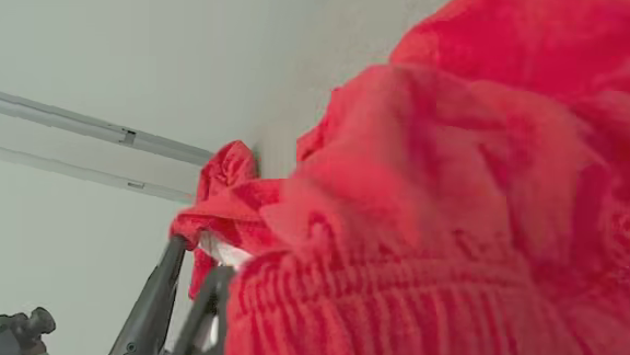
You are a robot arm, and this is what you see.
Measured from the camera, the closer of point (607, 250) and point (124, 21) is point (607, 250).
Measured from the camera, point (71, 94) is 104.3 cm away.
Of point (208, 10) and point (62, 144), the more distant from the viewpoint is point (62, 144).
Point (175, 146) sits 115.4 cm from the camera.
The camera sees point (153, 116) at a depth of 109.2 cm.
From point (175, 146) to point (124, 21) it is 32.9 cm.
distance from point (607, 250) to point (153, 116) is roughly 104.7 cm
